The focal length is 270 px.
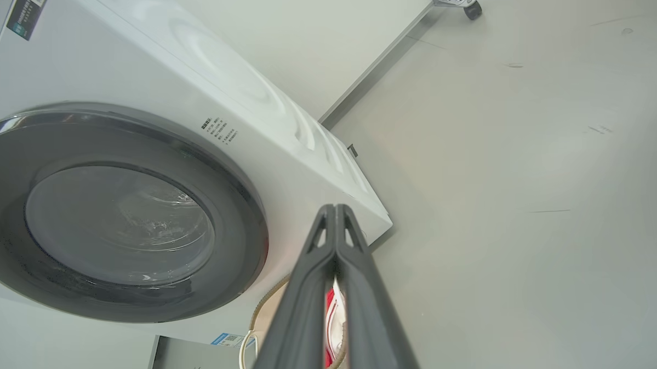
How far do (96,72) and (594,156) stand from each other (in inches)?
28.24

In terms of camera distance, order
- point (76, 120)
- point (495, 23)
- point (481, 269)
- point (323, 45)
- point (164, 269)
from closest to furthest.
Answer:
1. point (76, 120)
2. point (481, 269)
3. point (164, 269)
4. point (495, 23)
5. point (323, 45)

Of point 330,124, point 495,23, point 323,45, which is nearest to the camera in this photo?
point 495,23

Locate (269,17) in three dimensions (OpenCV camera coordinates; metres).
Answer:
(-0.185, -0.518, 0.876)

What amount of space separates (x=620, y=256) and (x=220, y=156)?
1.838 feet

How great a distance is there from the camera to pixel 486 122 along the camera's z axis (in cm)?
60.2

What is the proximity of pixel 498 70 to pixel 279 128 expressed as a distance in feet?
1.807

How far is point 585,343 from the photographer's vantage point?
0.304 meters

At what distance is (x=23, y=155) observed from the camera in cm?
34.8

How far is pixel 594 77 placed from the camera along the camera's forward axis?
48.4 cm

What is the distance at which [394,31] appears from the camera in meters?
0.963

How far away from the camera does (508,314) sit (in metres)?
0.379

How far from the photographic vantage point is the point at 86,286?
1.613 ft

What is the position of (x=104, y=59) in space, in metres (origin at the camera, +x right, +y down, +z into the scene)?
(-0.275, -0.153, 0.330)

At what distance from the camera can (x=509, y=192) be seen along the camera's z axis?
48.3cm

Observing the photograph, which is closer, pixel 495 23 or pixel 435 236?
pixel 435 236

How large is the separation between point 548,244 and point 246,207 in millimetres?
470

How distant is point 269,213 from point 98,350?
1106 millimetres

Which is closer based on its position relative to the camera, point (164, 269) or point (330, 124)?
point (164, 269)

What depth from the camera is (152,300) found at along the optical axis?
540 mm

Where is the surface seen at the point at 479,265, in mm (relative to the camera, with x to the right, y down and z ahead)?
(258, 139, 447)

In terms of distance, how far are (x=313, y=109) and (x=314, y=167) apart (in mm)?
629

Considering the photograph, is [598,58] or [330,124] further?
[330,124]
